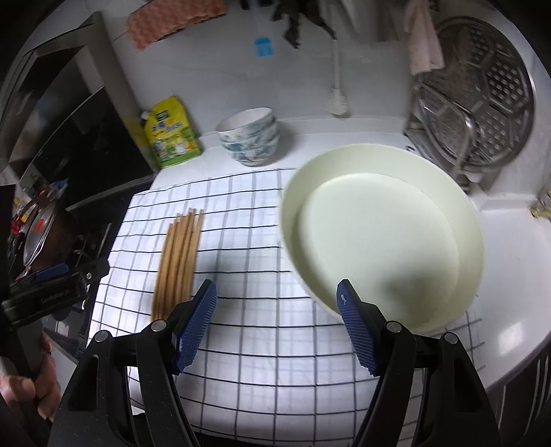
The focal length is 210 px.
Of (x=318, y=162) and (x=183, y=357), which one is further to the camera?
(x=318, y=162)

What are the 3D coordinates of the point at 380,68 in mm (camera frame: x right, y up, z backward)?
(226, 363, -312)

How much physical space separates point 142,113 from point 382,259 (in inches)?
23.70

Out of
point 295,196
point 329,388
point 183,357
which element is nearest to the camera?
point 183,357

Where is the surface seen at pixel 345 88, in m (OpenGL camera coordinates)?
(0.155, 0.326, -0.371)

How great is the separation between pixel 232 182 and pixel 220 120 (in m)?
0.20

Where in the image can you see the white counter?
[510, 275]

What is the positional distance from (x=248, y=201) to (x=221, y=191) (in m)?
0.06

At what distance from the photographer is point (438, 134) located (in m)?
0.30

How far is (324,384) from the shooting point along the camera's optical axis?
200 mm

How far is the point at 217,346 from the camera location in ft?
0.80

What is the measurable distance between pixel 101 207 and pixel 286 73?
2.069 ft

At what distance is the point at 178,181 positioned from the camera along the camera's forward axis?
1.483ft

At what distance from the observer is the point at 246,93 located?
0.39m

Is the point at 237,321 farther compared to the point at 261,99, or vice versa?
the point at 261,99

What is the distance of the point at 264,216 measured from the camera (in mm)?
348

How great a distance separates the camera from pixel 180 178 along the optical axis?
0.46m

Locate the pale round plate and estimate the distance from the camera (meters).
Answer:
(379, 241), 0.267 meters

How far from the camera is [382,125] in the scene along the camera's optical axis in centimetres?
43.1
